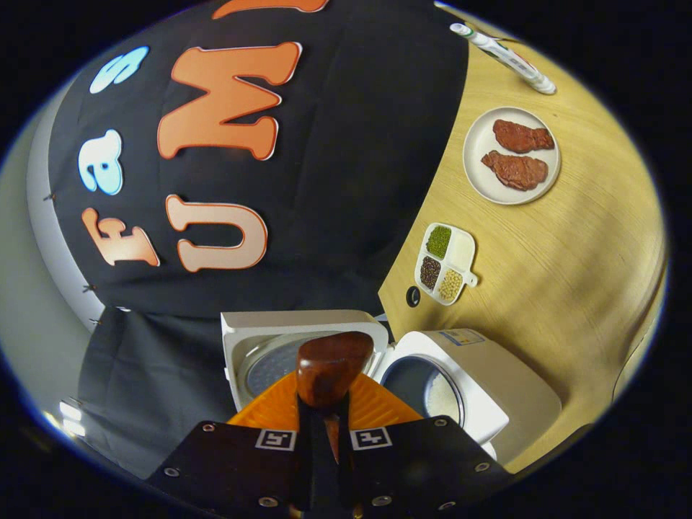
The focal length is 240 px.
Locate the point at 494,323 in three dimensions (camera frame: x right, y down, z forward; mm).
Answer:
(268, 124, 337)

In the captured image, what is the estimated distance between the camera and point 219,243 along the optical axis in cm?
67.1

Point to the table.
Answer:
(577, 274)

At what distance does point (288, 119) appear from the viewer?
43.2 centimetres

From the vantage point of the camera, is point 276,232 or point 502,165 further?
point 276,232

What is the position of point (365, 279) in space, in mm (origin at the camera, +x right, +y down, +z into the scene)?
(81, 93, 960)

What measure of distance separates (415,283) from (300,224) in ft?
1.26

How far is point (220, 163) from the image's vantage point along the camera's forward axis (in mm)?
473

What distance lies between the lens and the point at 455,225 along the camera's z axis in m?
0.47

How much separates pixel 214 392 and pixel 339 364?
93.1 centimetres

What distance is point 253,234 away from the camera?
67.4 centimetres

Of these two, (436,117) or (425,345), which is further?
(436,117)

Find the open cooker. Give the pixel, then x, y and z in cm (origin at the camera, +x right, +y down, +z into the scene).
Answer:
(454, 382), at (12.5, 15.1, 20.2)

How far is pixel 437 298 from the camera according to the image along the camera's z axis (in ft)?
1.63

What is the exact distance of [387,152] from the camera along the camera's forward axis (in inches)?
21.33

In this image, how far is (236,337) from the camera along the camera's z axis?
219mm

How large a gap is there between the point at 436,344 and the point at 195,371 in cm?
96.3

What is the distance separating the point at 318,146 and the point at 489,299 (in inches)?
20.78

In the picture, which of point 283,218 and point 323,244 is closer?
point 283,218
